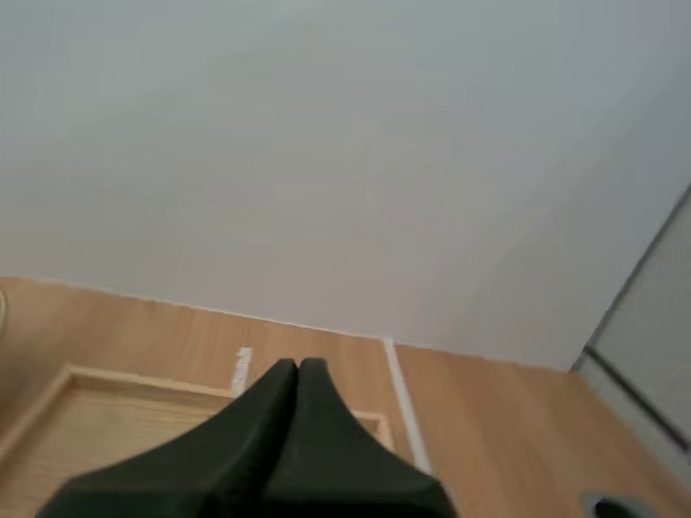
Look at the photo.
(1) Estimate depth: point column 407, row 286. No need to be exact. Write numbers in words.
Solution: four hundred eighty millimetres
(2) How much is the distance from point column 621, row 331 to point column 407, row 286? No need to be exact. Write numbers in words.
Solution: two hundred seventy-four millimetres
(3) Estimate the extra distance from the camera to point column 379, row 382 compared with point column 200, row 26. No need to be exact. Write numbers in words.
Solution: seventy-nine millimetres
